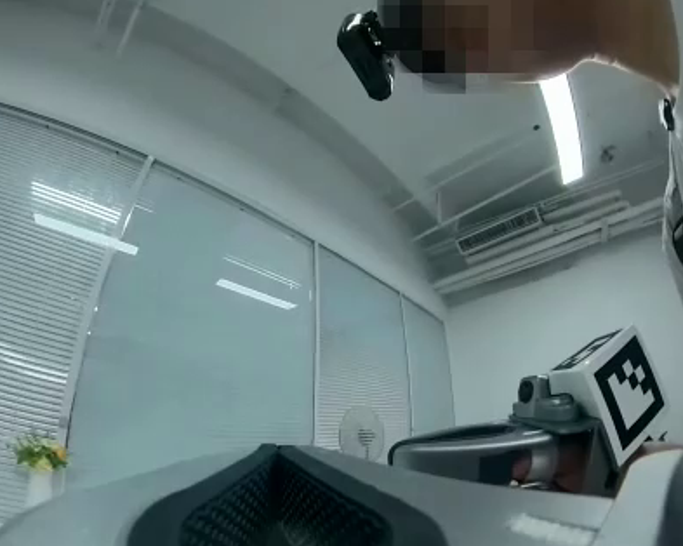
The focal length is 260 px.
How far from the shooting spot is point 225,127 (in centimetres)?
159.2

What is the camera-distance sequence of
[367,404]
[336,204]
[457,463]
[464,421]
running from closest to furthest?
[457,463]
[367,404]
[336,204]
[464,421]

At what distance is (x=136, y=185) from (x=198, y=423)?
112.5cm

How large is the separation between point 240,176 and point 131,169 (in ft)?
2.12

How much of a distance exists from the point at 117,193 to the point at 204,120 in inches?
33.81

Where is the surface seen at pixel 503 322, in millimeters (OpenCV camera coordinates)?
(1867, 496, 2900)

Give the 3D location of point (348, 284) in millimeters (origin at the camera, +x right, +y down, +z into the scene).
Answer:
(51, 79, 1913)

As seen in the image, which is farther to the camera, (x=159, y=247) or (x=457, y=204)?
(x=457, y=204)

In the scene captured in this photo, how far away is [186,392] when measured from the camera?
2.635ft

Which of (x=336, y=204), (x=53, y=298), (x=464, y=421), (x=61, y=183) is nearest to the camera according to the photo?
(x=53, y=298)

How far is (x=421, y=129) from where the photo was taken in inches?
90.55

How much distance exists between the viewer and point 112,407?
575 mm

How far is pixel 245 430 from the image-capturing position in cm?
91.8

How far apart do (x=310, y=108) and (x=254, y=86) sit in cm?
51.5

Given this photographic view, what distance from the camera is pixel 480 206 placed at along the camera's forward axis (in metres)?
2.81

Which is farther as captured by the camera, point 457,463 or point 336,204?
point 336,204

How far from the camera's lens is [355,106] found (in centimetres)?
207.9

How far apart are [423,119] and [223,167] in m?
1.74

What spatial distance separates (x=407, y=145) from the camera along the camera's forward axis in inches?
95.28

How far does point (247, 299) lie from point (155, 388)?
0.60 m

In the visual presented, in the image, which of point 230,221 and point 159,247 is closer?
point 159,247

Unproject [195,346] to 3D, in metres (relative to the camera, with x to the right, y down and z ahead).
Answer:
(-0.581, 0.289, 0.911)

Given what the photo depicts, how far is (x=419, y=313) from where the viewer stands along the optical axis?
2.72m
